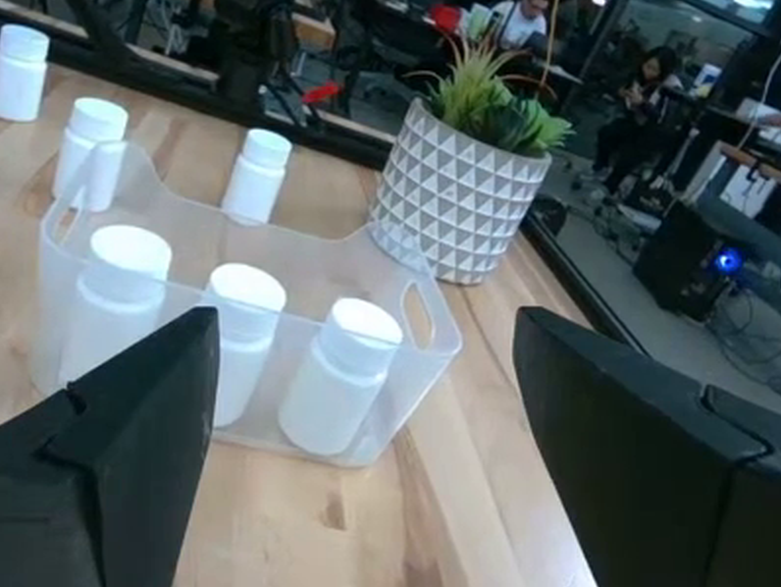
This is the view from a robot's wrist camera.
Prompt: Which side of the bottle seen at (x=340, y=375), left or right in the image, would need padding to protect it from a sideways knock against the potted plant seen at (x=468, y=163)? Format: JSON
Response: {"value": "right"}

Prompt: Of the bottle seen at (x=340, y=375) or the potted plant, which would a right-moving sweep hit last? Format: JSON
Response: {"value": "the potted plant"}

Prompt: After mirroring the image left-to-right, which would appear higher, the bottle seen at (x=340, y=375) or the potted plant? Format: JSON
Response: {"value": "the potted plant"}

